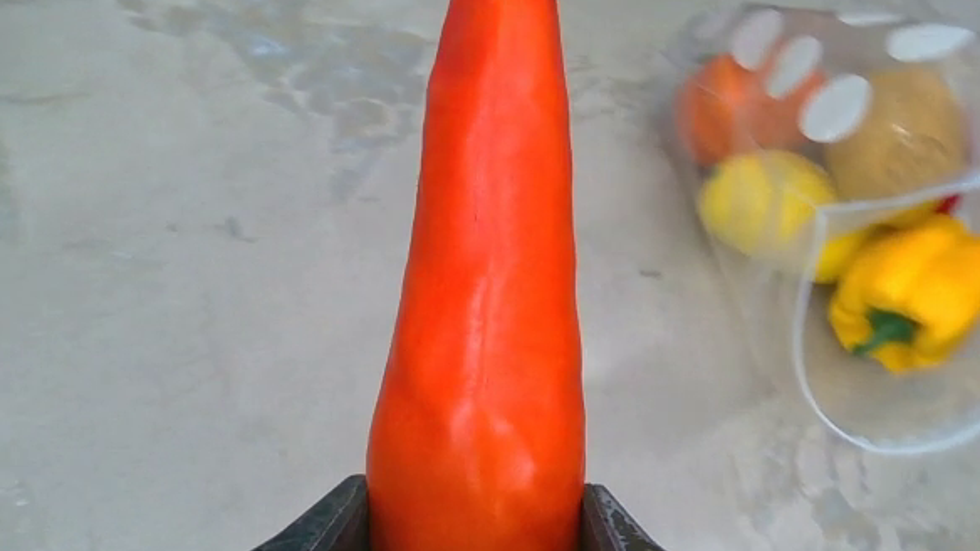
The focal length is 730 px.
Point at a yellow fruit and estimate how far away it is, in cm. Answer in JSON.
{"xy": [766, 190], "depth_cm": 35.2}
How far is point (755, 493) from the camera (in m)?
0.405
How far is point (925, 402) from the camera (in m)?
0.447
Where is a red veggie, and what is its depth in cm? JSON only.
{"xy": [479, 414], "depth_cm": 12.3}
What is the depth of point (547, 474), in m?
0.125
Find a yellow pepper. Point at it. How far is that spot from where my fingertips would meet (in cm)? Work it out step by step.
Where the fingertips would meet: pixel (480, 494), depth ≈ 14.8 cm
Yellow pepper: pixel (918, 283), depth ≈ 37.0 cm
Ahead = object depth - fingertip depth = 37.0 - 14.8 = 22.2 cm
Right of the fingertips ≈ 21.5 cm
Down from the fingertips ≈ -7.1 cm
Distance = √(ahead² + right² + down²) = √(22.2² + 21.5² + (-7.1)²) = 31.7 cm
